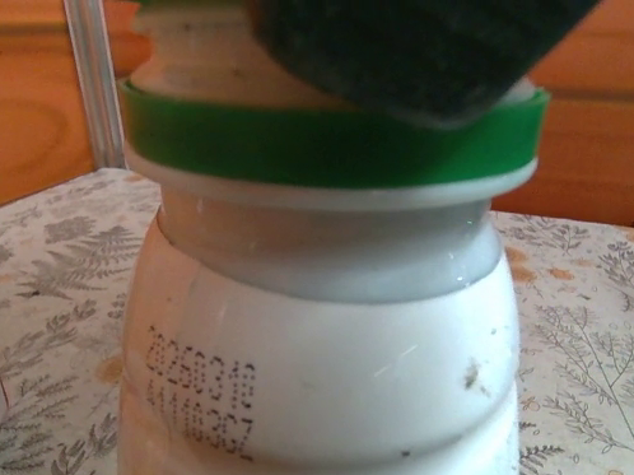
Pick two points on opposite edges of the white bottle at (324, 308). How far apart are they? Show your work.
Real size ≈ 4.6 cm
Edges: (129, 306), (515, 310)
Size in pixels = √((515 − 129)² + (310 − 306)²) = 386 px
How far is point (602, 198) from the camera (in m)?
0.578
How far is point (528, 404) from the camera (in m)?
0.287
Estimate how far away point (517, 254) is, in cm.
47.0
